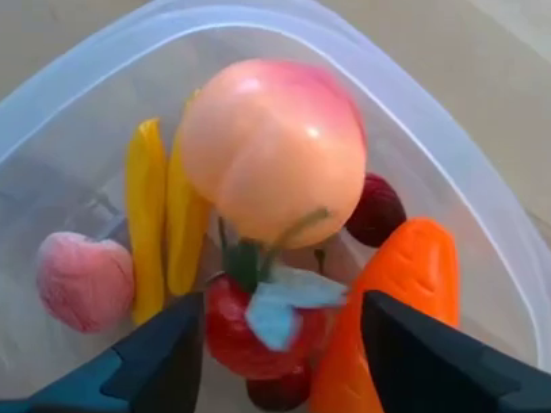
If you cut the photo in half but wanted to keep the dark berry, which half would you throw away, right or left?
Left.
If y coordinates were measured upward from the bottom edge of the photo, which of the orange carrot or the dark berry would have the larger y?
The dark berry.
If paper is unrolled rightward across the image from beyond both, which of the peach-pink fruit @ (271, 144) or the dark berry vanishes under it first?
The peach-pink fruit.
